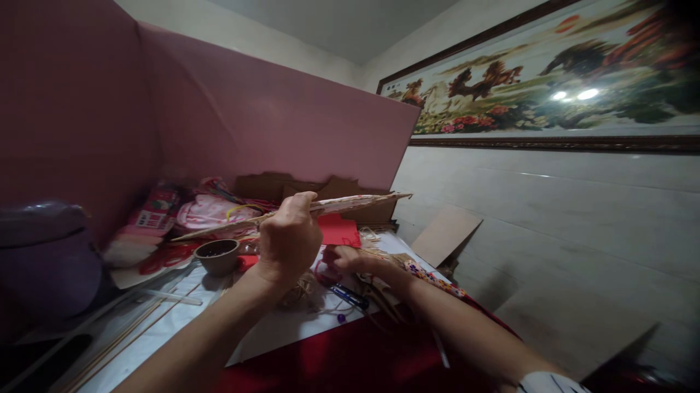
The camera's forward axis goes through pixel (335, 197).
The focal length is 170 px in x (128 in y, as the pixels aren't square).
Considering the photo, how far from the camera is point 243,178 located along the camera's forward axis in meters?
0.561

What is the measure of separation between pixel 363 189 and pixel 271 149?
1.257ft

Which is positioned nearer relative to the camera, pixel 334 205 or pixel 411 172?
pixel 334 205

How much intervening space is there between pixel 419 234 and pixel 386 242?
4.024ft

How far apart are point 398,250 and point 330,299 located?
31.1 centimetres

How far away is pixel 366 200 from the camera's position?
0.262 meters

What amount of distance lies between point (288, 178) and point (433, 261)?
151.2cm

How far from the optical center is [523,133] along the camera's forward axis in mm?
1011

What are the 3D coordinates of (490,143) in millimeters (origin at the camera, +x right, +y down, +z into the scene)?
(1038, -484, 1147)

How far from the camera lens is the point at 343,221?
25.20 inches

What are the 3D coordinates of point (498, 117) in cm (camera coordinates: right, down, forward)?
(105.6, -69.7, 111.1)

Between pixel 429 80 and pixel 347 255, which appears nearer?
pixel 347 255

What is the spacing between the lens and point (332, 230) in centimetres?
57.0

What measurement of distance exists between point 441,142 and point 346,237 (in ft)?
4.796

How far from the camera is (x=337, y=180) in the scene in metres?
0.645

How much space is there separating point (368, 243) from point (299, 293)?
0.318 meters

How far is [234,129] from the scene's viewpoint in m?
0.496

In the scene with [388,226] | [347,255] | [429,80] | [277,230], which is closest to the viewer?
[277,230]

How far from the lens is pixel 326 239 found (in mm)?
521

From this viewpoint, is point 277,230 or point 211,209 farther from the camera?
point 211,209

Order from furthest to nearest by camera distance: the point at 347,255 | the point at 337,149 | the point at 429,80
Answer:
the point at 429,80 → the point at 337,149 → the point at 347,255

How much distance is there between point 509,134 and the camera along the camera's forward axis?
1.074 m

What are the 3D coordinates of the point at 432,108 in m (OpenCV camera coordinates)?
(0.840, -1.030, 1.486)
